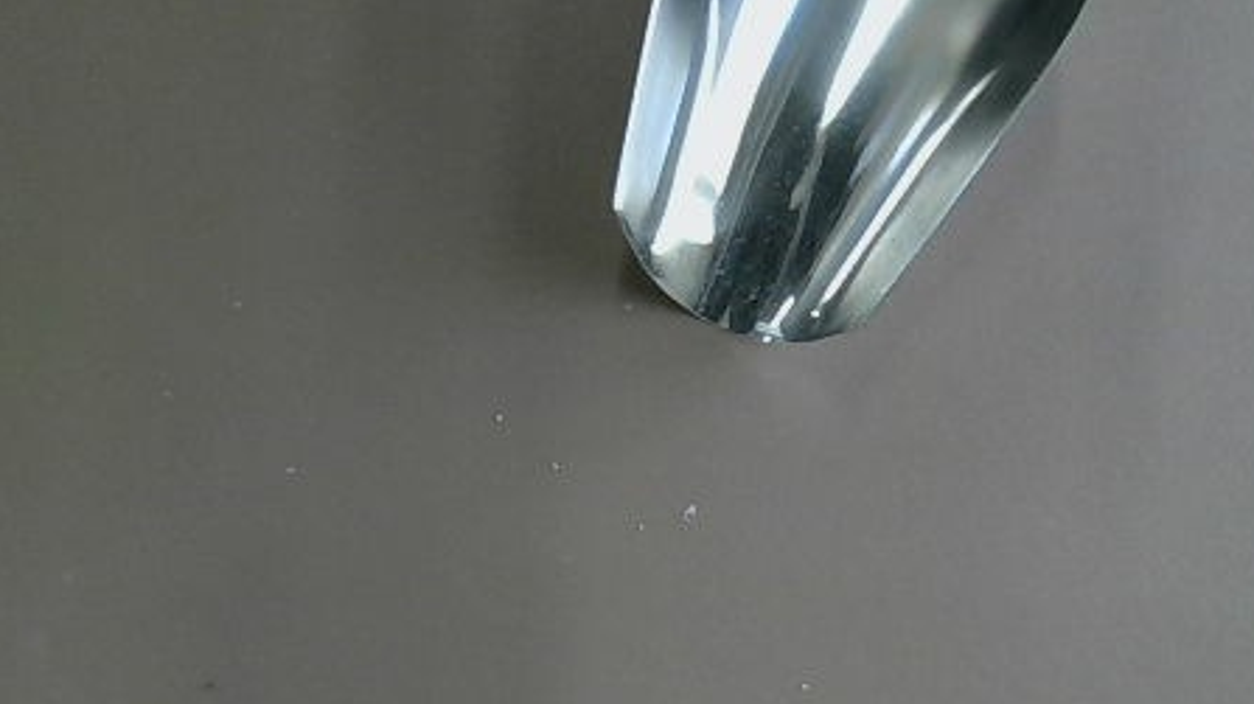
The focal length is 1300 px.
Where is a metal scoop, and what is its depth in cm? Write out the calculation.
Pixel: (845, 65)
Edges: (646, 17), (1033, 99)
Size in pixels = √((1033 - 646)² + (99 - 17)²) = 396 px
Physical size ≈ 9.2 cm
Distance = focal length · physical size / size in pixels = 1300 · 9.2 / 396 = 30.2 cm
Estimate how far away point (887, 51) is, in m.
0.310
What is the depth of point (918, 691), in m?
0.331
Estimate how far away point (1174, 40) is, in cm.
33.5
